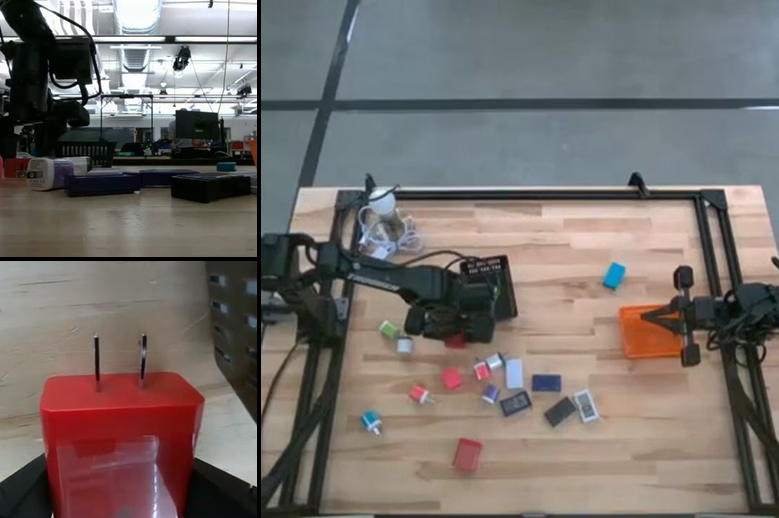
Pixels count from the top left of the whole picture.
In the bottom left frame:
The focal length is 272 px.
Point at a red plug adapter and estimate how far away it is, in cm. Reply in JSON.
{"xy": [119, 458], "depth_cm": 7.9}
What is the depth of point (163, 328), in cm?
8.8
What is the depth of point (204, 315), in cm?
8.7
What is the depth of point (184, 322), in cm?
8.8
